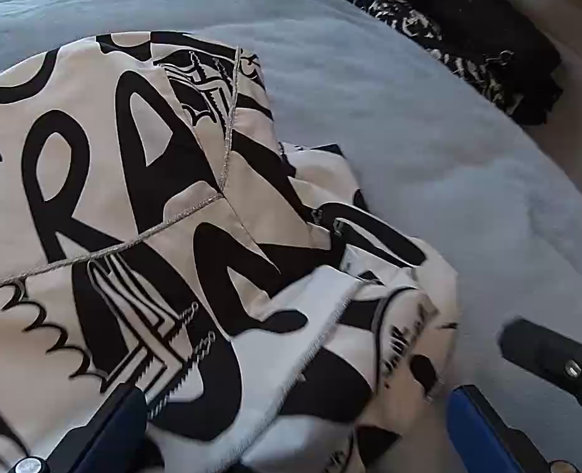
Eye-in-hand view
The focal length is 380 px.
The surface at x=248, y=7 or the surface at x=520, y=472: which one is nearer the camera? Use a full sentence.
Between the surface at x=248, y=7 and the surface at x=520, y=472, the one closer to the camera is the surface at x=520, y=472.
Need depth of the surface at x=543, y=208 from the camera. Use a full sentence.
The depth of the surface at x=543, y=208 is 33 cm.
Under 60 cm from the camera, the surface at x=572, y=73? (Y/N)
N
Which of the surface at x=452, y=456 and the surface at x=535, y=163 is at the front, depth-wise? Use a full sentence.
Weighing the surface at x=452, y=456 against the surface at x=535, y=163 for camera distance, the nearer is the surface at x=452, y=456.
